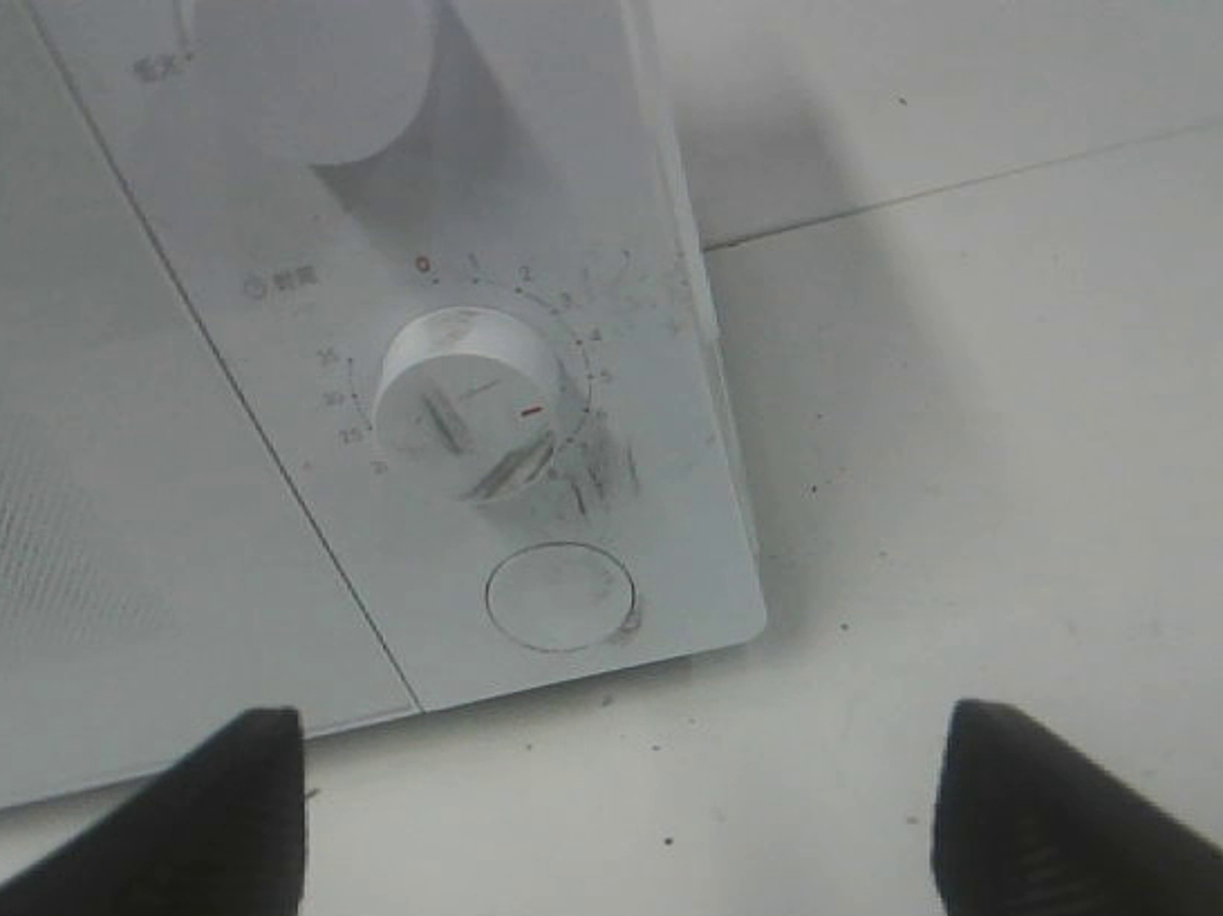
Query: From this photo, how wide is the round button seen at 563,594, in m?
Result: 0.035
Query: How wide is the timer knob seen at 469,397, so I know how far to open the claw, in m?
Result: 0.034
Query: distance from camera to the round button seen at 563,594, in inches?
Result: 10.5
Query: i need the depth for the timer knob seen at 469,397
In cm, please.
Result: 21.5
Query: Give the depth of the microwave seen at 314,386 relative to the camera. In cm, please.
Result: 23.0
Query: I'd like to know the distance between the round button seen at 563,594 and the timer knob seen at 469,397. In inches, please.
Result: 2.7
